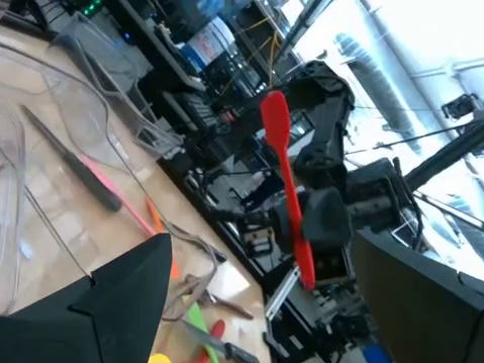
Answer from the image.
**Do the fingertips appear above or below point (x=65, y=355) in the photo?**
above

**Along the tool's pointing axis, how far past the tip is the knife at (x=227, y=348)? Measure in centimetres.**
23.5 cm

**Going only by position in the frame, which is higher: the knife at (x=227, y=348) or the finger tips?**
the finger tips

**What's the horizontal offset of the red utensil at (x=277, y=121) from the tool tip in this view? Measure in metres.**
0.039 m to the right

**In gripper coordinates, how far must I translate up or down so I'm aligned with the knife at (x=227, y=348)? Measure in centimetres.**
29.4 cm down

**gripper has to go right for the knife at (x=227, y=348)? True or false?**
false

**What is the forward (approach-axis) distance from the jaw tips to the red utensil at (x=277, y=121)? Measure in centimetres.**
24.4 cm

